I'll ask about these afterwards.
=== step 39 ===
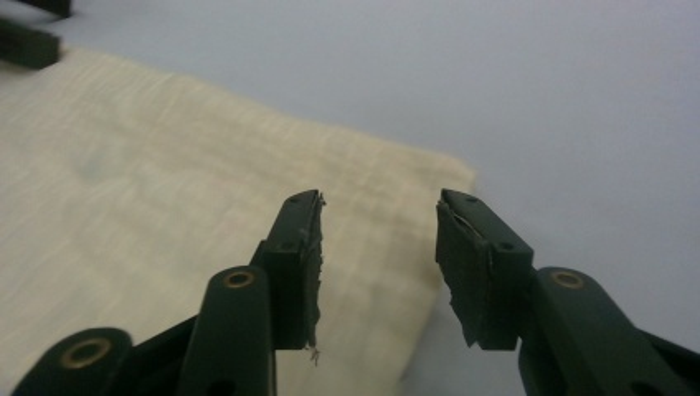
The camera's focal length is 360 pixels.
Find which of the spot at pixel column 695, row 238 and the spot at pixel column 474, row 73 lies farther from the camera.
The spot at pixel column 474, row 73 is deeper.
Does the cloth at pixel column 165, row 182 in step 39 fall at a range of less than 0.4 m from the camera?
yes
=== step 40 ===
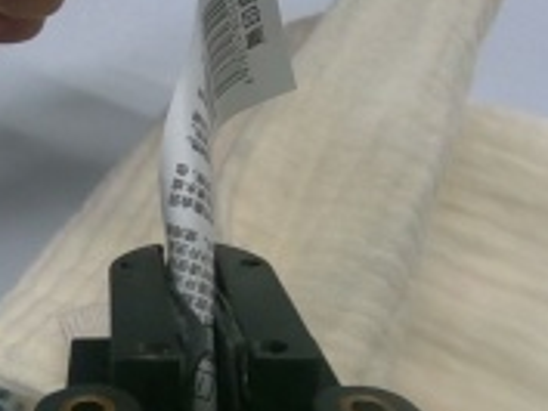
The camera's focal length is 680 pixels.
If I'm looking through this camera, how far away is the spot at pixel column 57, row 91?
Depth: 0.252 m.
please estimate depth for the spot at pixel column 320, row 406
0.073 m.
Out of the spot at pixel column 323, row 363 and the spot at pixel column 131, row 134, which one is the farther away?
I think the spot at pixel column 131, row 134.
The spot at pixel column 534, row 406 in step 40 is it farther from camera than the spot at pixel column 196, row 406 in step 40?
yes
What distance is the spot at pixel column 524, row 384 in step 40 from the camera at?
Depth: 0.165 m.
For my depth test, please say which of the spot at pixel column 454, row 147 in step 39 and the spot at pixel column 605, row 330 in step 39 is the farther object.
The spot at pixel column 454, row 147 in step 39 is farther.
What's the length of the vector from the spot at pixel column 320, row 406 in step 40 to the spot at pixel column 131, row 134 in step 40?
They're about 0.175 m apart.
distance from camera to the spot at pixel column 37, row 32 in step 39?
It's roughly 0.208 m from the lens.
